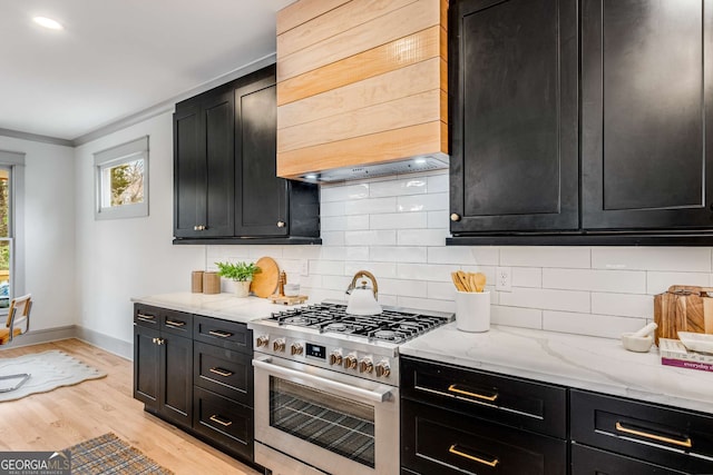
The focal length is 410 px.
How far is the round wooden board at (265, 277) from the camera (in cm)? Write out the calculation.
Endpoints: (271, 257), (261, 298)
Physical size ≈ 32.8 cm
Apparent size = √((271 - 261)² + (298 - 257)²) = 42 px
Distance = focal length × physical size / apparent size = 410 × 32.8 / 42 = 320.2 cm
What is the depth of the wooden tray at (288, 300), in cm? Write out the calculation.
Endpoints: (268, 299), (307, 299)
Physical size ≈ 26.6 cm
Apparent size = 307 - 268 = 39 px
Distance = focal length × physical size / apparent size = 410 × 26.6 / 39 = 279.6 cm
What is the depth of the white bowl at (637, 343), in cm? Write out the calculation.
Endpoints: (621, 341), (653, 344)
Physical size ≈ 12.3 cm
Apparent size = √((653 - 621)² + (344 - 341)²) = 32 px
Distance = focal length × physical size / apparent size = 410 × 12.3 / 32 = 157.6 cm
